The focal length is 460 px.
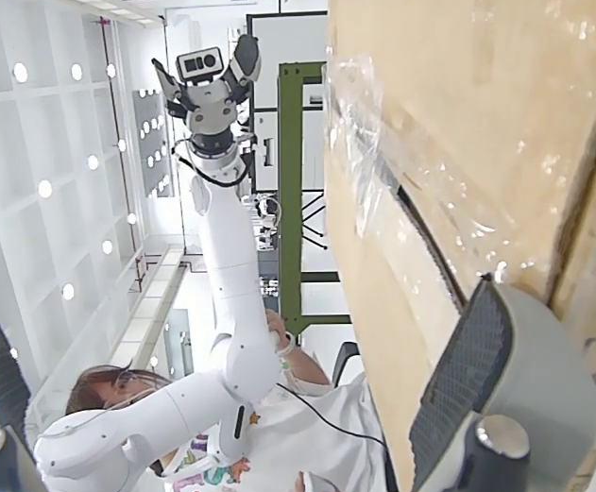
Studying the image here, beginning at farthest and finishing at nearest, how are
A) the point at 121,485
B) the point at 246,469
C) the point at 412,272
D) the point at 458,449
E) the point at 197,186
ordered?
the point at 246,469 > the point at 197,186 > the point at 121,485 > the point at 412,272 > the point at 458,449

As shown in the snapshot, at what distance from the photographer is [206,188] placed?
68.8 cm

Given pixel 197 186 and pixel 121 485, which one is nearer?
pixel 121 485

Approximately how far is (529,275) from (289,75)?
1.033 metres

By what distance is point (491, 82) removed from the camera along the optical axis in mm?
99

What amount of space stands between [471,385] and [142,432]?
0.634m

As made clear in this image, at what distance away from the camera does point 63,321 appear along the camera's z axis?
585.0cm

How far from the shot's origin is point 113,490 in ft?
1.862

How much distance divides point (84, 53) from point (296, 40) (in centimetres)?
667.8

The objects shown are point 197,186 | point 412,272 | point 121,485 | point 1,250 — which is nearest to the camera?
point 412,272

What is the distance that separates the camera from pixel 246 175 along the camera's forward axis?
0.718m

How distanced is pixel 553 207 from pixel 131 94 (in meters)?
8.367

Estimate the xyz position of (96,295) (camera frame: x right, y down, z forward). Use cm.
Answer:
(-310.9, 72.4, 655.3)

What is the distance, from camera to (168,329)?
264.85 inches

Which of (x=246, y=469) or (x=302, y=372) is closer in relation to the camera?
(x=246, y=469)

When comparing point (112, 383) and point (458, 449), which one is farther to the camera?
point (112, 383)

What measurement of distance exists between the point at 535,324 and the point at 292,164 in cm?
105.6

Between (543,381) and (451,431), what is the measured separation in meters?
0.017

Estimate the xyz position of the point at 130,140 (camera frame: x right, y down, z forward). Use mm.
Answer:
(-2886, -1809, 7544)

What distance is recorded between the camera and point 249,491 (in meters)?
0.807

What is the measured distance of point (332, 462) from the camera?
0.862m

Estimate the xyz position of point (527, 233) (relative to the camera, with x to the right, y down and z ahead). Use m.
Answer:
(0.043, -0.002, 0.089)

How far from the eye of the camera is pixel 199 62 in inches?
26.51
